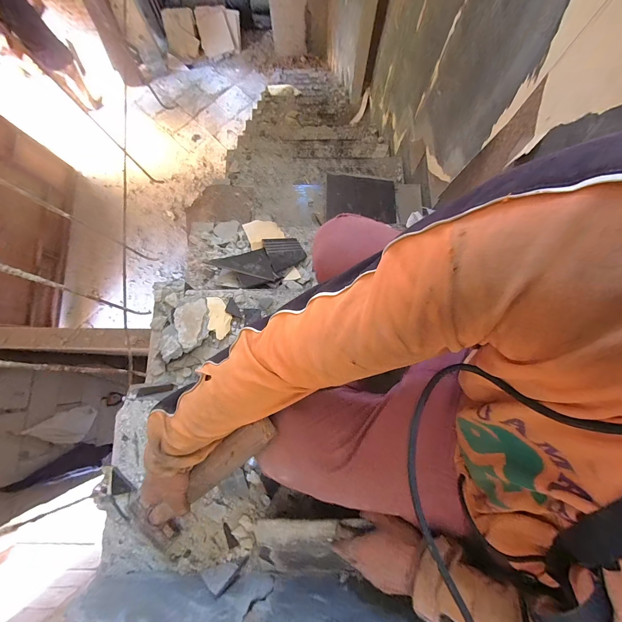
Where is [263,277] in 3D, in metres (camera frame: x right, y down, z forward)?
(-0.139, -0.097, 0.844)

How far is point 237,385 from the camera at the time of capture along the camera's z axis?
0.284 m

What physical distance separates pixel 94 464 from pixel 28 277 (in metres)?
2.234

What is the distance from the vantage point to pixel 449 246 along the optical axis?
16.3 centimetres

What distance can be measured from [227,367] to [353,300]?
152 millimetres

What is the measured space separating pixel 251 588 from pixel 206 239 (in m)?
0.902

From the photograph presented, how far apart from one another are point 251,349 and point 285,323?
43 mm

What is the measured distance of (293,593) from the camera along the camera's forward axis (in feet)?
1.506

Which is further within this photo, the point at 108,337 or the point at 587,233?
the point at 108,337

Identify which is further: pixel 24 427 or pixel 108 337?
pixel 24 427

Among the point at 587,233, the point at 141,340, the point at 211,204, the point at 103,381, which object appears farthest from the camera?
the point at 103,381

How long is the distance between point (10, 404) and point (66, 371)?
1.099 ft

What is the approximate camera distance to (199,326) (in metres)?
0.708

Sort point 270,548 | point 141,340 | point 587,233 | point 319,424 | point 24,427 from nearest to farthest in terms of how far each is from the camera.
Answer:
1. point 587,233
2. point 319,424
3. point 270,548
4. point 141,340
5. point 24,427

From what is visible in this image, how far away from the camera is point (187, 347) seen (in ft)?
2.254

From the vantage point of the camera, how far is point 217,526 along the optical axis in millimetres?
524

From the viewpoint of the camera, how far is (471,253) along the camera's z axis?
155mm

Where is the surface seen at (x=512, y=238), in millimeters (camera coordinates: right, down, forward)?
(100, -36, 143)

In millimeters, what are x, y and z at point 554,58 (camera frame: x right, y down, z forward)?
(449, -465, 532)

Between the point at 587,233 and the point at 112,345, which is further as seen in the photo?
the point at 112,345

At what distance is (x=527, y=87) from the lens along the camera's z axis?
0.614 meters

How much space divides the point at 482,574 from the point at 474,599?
1.26 inches

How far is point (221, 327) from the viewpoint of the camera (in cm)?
74.5
